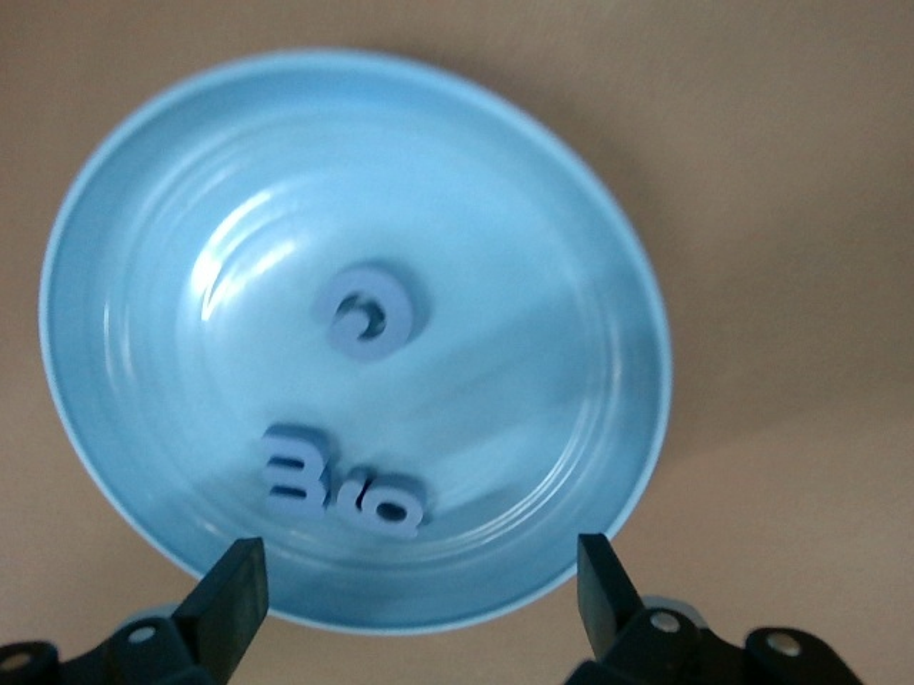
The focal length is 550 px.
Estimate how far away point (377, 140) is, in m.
0.160
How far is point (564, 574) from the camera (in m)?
0.191
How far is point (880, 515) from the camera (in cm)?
20.1
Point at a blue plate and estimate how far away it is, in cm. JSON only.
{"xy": [571, 256], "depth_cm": 16.5}
